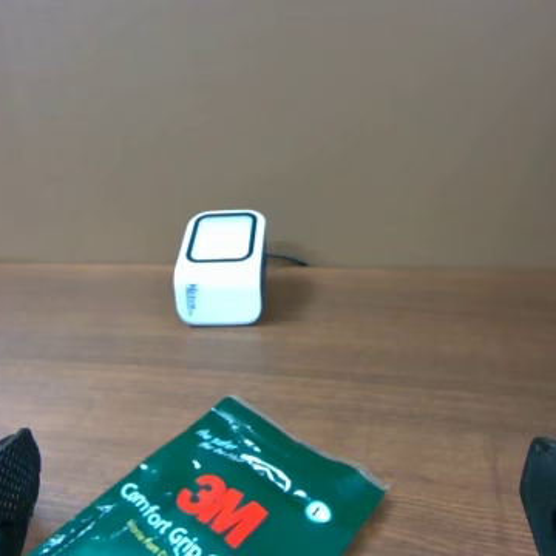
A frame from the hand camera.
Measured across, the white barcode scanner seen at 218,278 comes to 90 mm.
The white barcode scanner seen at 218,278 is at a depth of 504 mm.
